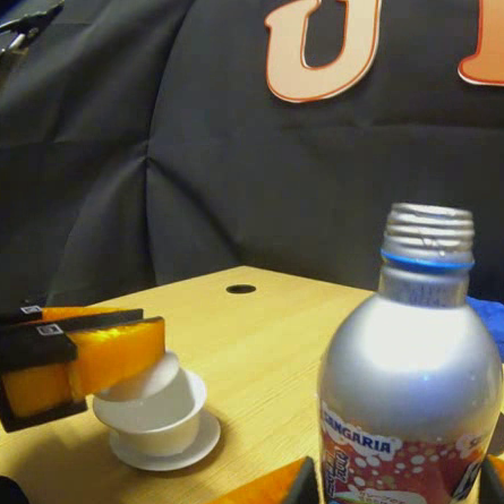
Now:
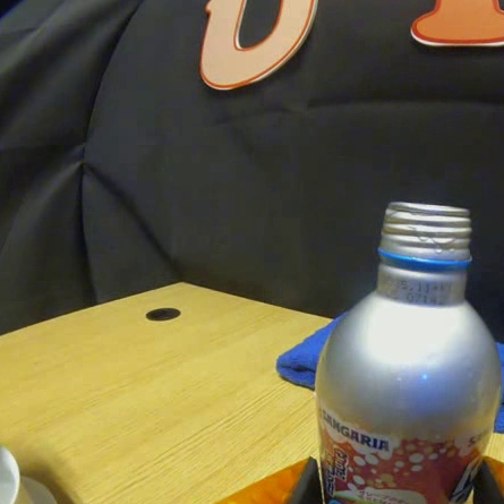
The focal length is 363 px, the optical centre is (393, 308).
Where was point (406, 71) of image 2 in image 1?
[453, 103]
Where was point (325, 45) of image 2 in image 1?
[386, 74]
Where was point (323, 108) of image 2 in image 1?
[381, 125]
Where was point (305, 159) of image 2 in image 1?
[367, 165]
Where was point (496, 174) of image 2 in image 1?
out of view
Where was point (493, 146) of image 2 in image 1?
out of view
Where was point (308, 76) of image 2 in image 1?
[373, 99]
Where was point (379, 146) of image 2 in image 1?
[426, 157]
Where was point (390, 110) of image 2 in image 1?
[434, 130]
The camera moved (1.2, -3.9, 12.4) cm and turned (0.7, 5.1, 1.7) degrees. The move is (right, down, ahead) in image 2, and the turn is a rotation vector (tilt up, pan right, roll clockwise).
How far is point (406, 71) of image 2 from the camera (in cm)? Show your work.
Same point in image 1: (453, 103)
Lens distortion: too large to triangulate
Depth ≈ 31.6 cm
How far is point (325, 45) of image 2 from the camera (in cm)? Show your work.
Same point in image 1: (386, 74)
Lens distortion: too large to triangulate
Depth ≈ 32.6 cm
